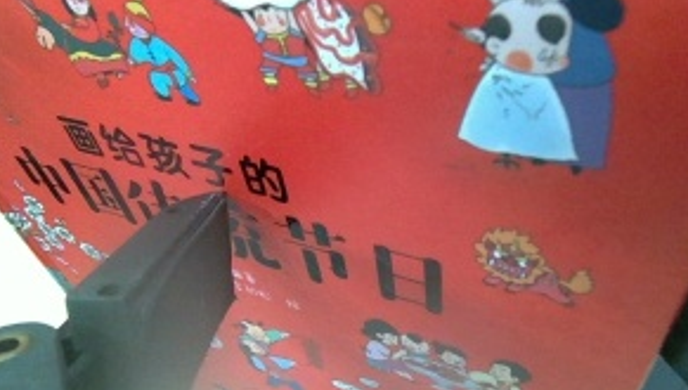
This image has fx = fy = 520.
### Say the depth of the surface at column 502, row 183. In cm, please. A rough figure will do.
6 centimetres

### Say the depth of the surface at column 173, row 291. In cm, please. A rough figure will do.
8 centimetres

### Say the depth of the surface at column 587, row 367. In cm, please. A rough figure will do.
8 centimetres

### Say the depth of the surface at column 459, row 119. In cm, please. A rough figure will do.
6 centimetres

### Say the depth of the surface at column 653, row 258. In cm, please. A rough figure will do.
6 centimetres

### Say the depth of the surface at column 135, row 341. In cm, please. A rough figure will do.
7 centimetres

